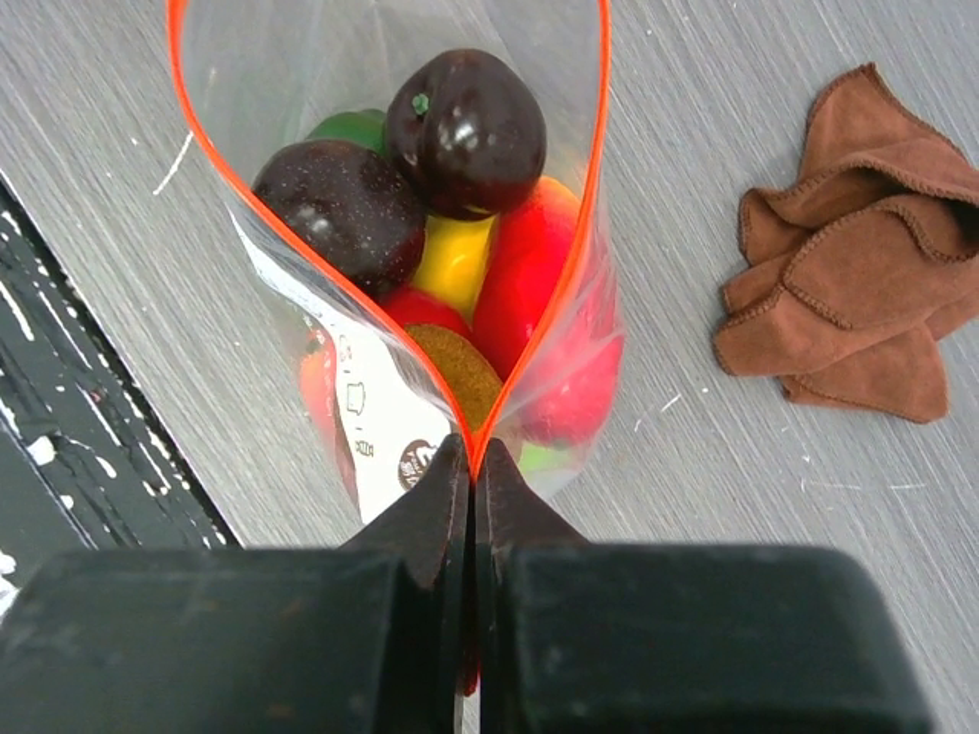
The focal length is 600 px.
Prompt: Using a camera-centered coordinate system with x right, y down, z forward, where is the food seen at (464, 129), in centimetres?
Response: -0.6, -8.8, 21.6

